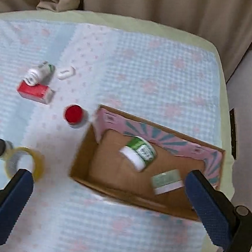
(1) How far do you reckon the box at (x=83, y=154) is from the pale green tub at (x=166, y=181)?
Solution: Close to 18.6 cm.
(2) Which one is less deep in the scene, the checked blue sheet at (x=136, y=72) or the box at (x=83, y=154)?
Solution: I'd say the box.
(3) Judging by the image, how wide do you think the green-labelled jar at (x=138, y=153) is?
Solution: About 6.8 cm across.
